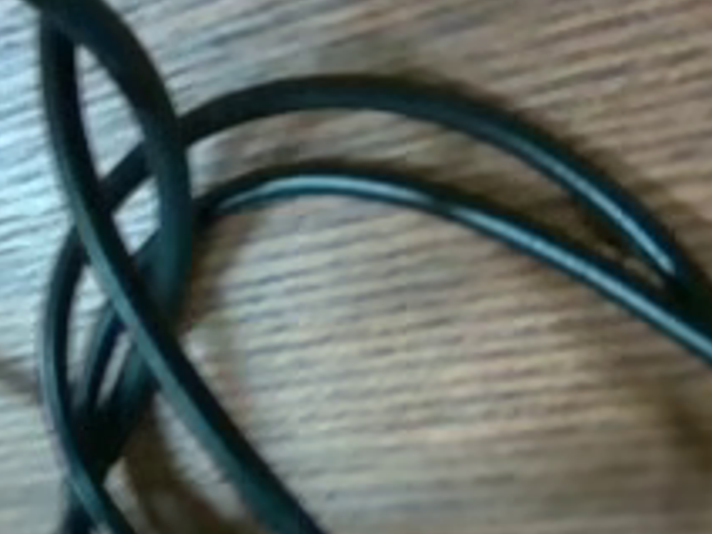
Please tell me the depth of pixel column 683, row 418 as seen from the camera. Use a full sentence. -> From where the picture was taken, pixel column 683, row 418 is about 4.4 inches away.
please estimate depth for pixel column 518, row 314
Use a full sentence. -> Pixel column 518, row 314 has a depth from the camera of 4.5 inches.
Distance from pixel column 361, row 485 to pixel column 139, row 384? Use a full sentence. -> distance from pixel column 139, row 384 to pixel column 361, row 485 is roughly 1.1 inches
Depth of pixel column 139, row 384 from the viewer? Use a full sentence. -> The depth of pixel column 139, row 384 is 5.0 inches.
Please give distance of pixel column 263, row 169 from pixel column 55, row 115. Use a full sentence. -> In the real scene, pixel column 263, row 169 and pixel column 55, row 115 are separated by 0.9 inches, point to point.
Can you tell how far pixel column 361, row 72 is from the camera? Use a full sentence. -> Pixel column 361, row 72 lies at roughly 4.6 inches from the camera.
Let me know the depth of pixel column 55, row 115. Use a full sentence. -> Pixel column 55, row 115 appears at a camera distance of 4.3 inches.
